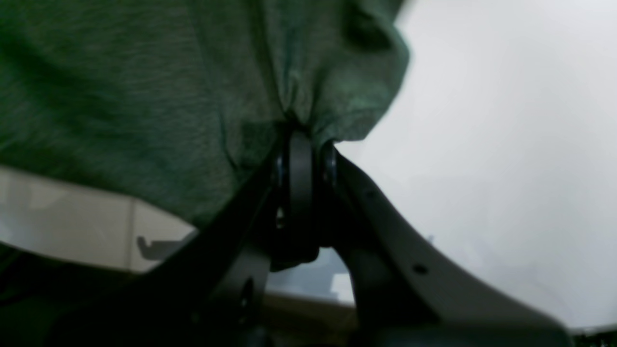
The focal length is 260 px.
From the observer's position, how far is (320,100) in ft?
0.376

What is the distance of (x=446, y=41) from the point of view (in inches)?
5.01

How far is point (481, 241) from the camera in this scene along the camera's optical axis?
179 mm

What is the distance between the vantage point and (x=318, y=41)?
0.114 meters

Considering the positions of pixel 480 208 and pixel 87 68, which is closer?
pixel 87 68

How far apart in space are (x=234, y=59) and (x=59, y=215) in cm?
12.7

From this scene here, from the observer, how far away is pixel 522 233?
0.181m

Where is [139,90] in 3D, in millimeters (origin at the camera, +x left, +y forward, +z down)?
(76, 118, -37)

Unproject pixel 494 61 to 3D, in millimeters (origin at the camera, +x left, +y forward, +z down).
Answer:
(-95, 134, -57)

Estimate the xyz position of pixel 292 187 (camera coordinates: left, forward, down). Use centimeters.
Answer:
(0.6, 9.3, 0.5)

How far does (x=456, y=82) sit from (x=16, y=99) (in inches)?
8.13

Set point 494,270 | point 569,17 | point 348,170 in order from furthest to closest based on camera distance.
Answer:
point 494,270 → point 569,17 → point 348,170

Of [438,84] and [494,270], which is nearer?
[438,84]

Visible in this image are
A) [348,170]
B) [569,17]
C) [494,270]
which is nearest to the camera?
[348,170]

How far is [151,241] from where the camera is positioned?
0.497ft

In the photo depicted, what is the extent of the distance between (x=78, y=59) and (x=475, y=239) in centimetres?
24.1

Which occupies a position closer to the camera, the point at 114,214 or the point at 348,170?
the point at 348,170

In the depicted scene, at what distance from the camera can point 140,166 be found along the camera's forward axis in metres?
0.128

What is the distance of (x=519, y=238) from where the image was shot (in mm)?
182

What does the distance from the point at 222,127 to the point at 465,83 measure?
125 mm

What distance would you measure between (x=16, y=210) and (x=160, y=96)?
0.104 meters

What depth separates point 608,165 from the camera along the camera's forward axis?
16.6 cm

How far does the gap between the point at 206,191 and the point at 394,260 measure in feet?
0.335
